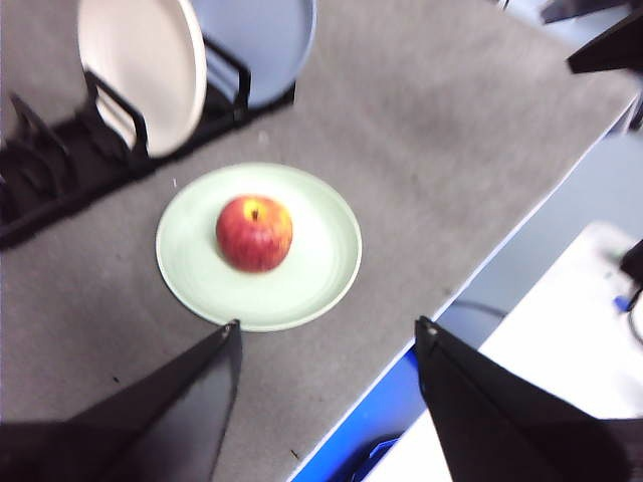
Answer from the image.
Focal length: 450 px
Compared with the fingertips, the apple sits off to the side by 6.8 cm to the left.
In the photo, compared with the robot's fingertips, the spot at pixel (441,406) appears lower.
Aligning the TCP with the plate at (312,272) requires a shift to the left.
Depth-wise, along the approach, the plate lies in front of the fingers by 31.3 cm.
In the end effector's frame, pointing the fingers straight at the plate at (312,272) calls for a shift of 1.7 cm to the left and 11.9 cm down.
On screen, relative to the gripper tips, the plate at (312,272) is higher.
